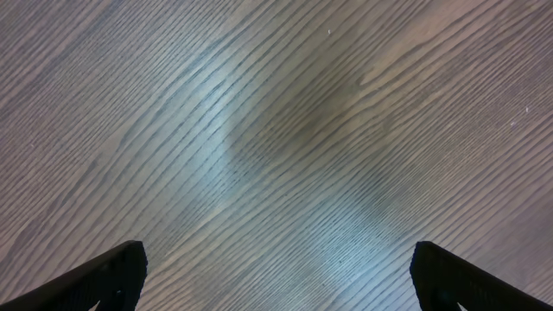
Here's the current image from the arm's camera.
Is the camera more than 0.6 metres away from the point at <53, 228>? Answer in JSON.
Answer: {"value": false}
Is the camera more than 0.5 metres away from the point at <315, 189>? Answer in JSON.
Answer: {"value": false}
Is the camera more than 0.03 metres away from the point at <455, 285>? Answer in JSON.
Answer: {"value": true}
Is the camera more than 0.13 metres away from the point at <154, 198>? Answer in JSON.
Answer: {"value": true}
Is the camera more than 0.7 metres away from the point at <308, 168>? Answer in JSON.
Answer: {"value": false}
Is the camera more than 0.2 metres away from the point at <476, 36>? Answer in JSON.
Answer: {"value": true}
